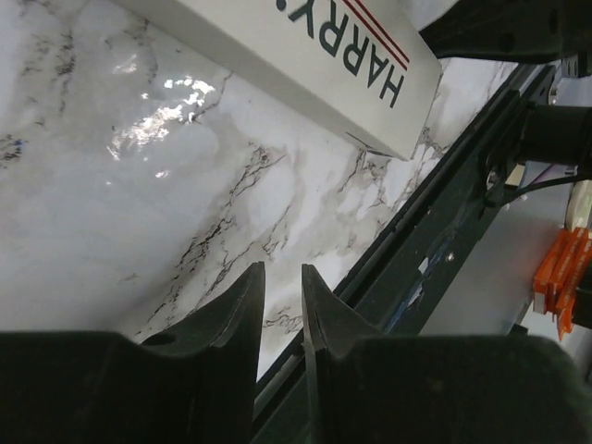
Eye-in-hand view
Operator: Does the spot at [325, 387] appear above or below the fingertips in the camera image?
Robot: below
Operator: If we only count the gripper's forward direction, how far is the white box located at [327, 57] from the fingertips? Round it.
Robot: 2 inches
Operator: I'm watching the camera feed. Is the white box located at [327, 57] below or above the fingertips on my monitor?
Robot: above
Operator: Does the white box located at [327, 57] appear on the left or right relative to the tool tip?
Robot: right
